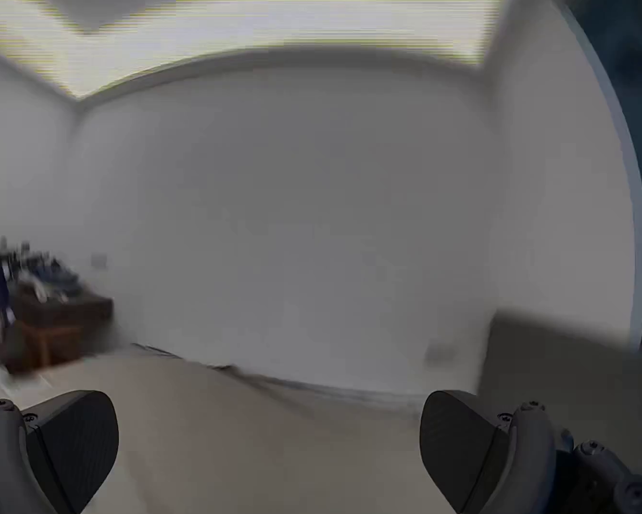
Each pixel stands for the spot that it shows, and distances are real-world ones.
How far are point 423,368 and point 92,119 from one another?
3.171 metres

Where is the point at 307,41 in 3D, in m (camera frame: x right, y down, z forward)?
(-0.018, -1.240, 1.274)

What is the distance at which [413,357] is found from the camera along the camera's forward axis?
4.132 feet

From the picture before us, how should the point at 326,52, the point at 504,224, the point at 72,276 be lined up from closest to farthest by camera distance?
1. the point at 504,224
2. the point at 326,52
3. the point at 72,276

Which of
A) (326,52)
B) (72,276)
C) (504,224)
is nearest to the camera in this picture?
(504,224)

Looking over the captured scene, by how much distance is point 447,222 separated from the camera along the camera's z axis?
4.060ft

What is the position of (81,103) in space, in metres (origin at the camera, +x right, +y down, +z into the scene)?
(-2.043, -1.447, 1.534)

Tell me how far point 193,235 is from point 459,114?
1629mm

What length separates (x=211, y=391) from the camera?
1.062m

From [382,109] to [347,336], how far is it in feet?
3.828

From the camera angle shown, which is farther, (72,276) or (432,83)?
(72,276)

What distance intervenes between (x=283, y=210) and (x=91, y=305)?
1.421m

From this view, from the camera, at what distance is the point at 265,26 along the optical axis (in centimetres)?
115.1

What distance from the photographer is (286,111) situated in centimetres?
138.4

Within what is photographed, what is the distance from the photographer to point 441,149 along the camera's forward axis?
1242 millimetres

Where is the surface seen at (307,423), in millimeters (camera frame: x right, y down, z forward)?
(-27, 603, 881)

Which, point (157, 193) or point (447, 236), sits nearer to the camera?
point (447, 236)

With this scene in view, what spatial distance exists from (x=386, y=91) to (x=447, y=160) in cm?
48.4

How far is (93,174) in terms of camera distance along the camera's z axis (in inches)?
64.76

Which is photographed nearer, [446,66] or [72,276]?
[446,66]

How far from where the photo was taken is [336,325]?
4.335 feet

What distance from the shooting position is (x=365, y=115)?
51.55 inches

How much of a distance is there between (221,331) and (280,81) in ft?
4.921
